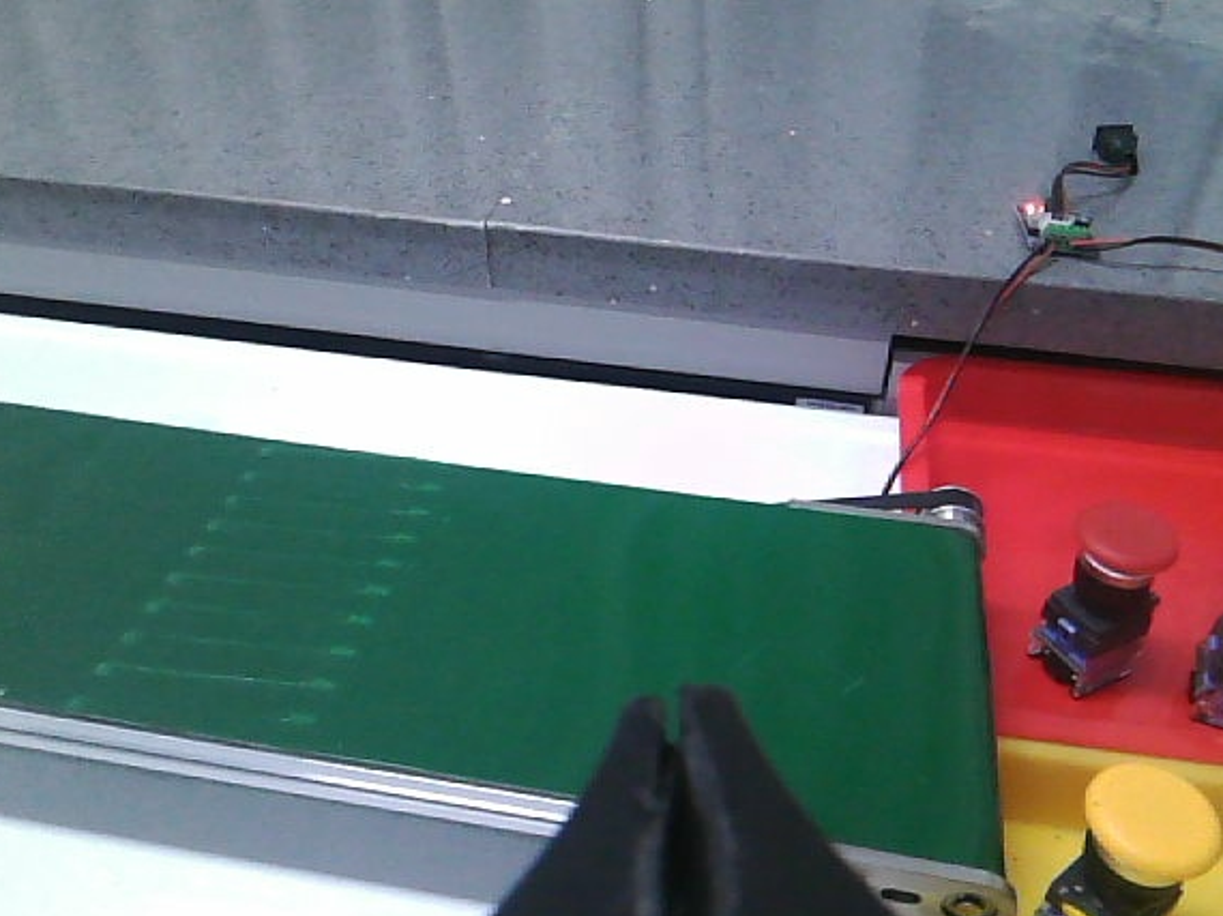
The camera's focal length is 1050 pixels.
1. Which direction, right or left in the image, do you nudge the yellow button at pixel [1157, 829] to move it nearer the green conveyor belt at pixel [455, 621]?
left
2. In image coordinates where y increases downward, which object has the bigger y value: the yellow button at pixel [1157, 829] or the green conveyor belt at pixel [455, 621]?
the yellow button
